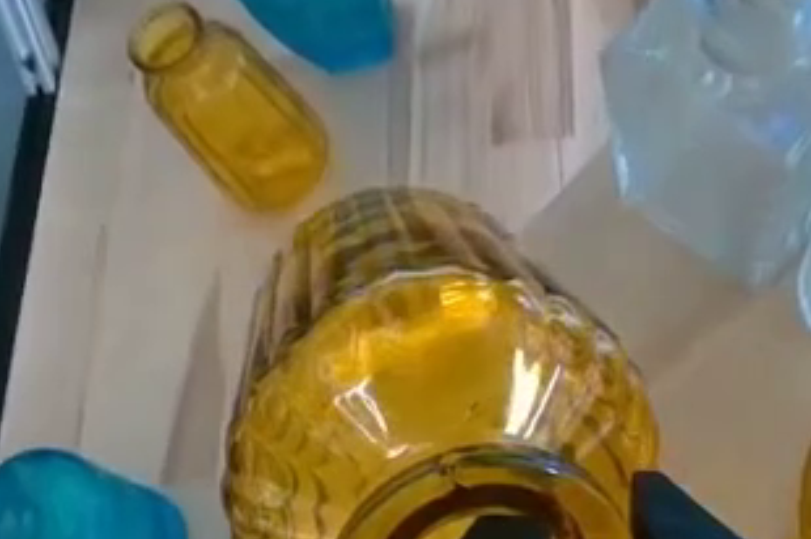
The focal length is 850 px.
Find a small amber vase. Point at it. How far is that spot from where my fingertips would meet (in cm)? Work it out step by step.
Where the fingertips would meet: pixel (582, 514), depth ≈ 10.9 cm
Small amber vase: pixel (234, 111), depth ≈ 39.6 cm
Forward = object depth − fingertip depth = 39.6 − 10.9 = 28.7 cm
Right of the fingertips ≈ -13.5 cm
Down from the fingertips ≈ -13.9 cm
Distance = √(forward² + right² + down²) = √(28.7² + (-13.5)² + (-13.9)²) = 34.6 cm
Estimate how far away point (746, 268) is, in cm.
23.4
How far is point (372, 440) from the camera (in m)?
0.104
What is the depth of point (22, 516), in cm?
34.2
